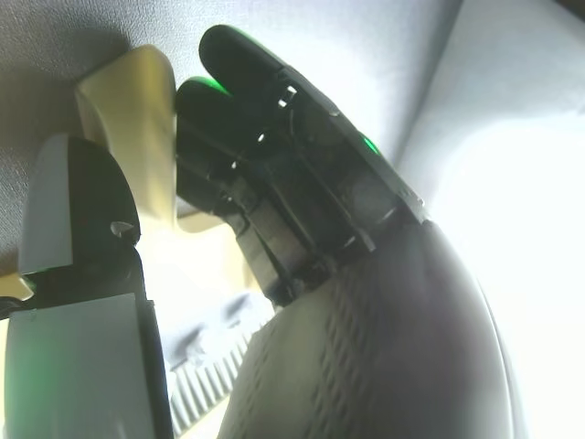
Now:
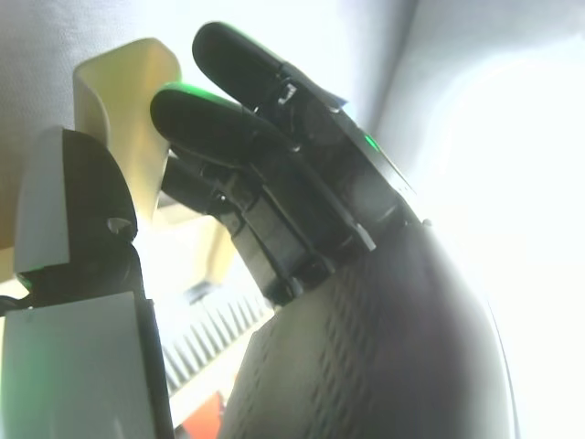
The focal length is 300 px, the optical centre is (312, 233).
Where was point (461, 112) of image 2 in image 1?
[471, 165]
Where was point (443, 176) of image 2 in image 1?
[454, 217]
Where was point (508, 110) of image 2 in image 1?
[513, 166]
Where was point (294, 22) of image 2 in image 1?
[338, 99]
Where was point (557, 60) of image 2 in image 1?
[555, 129]
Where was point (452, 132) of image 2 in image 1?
[463, 180]
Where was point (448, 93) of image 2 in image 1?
[460, 148]
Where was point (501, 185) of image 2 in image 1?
[507, 229]
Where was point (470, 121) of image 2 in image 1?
[479, 172]
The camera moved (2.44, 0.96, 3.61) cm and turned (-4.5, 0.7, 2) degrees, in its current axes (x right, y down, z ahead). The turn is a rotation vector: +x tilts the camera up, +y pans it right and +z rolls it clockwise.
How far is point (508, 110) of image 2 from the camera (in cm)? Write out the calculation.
In image 1: (513, 166)
Lens distortion: small
Corrected for the turn = (513, 166) rotated by (4.5, -0.7, -2) degrees = (509, 134)
Disparity in y = 134 - 110 = 24 px
Pixels from centre = 134 - 233 = -99 px
Depth = (focal length * move down - pixels from centre * move ahead) / disparity = (300 * 0.96 - (-99) * 3.61) / 24 = (288 - (-357.39)) / 24 = 645.39 / 24 = 26.9 cm
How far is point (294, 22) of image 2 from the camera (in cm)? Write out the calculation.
In image 1: (338, 99)
Lens distortion: small
Corrected for the turn = (338, 99) rotated by (4.5, -0.7, -2) degrees = (330, 69)
Disparity in y = 69 - 22 = 47 px
Pixels from centre = 69 - 233 = -164 px
Depth = (focal length * move down - pixels from centre * move ahead) / disparity = (300 * 0.96 - (-164) * 3.61) / 47 = (288 - (-592.04)) / 47 = 880.04 / 47 = 18.7 cm
